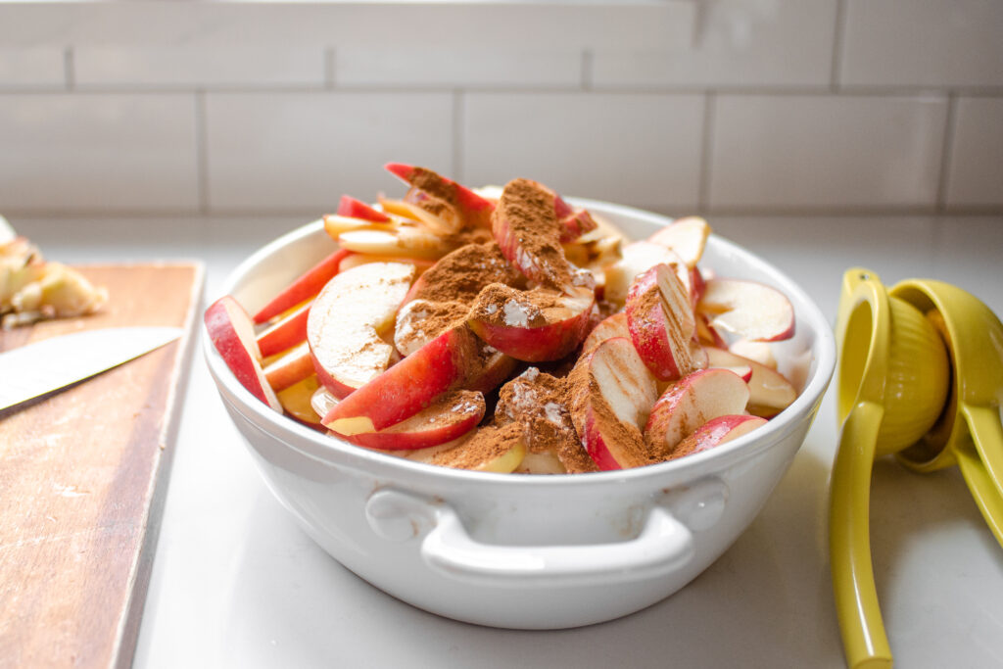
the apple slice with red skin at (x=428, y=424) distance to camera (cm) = 55
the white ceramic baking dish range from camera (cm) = 49
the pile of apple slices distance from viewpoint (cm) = 55
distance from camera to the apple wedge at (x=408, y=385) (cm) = 55
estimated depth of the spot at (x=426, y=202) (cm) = 64
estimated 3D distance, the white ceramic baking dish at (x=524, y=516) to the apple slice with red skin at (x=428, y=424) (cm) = 7
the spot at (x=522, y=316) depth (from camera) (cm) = 55
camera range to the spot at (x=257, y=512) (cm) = 63
